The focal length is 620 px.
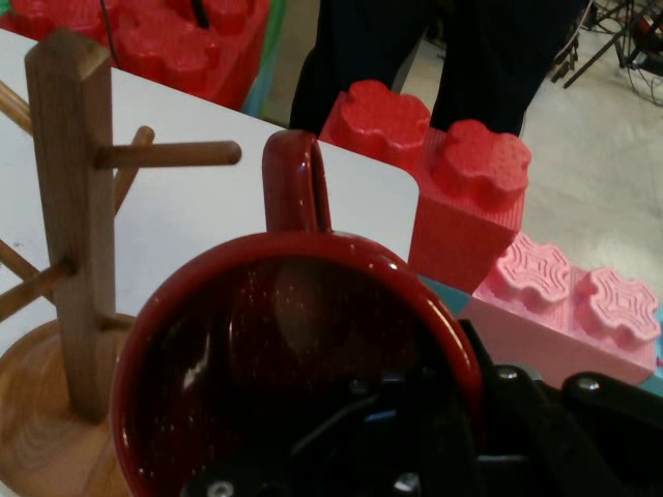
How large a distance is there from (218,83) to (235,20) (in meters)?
0.110

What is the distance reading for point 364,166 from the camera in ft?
2.385

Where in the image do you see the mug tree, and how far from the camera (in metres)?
[73,216], 0.276 metres

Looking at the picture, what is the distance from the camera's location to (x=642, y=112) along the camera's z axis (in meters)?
2.143

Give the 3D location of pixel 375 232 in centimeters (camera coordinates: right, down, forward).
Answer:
(4.6, -1.6, 66.4)

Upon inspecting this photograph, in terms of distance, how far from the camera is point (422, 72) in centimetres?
197.3

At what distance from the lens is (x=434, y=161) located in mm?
881

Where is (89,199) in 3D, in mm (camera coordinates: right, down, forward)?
(-103, -21, 268)

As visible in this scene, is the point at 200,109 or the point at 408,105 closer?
the point at 200,109

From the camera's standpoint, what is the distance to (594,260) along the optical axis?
5.250 ft

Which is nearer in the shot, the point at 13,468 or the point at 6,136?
the point at 13,468

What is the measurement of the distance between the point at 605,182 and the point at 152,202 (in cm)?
155.7

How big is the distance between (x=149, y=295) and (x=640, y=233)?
5.040 feet

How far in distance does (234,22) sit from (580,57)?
1.697m

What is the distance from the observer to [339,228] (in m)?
0.655

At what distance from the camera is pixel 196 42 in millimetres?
860

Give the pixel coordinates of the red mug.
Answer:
[301,353]

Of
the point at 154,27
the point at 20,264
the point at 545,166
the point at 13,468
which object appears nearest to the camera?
the point at 20,264

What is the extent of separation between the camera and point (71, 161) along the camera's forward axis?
0.831ft
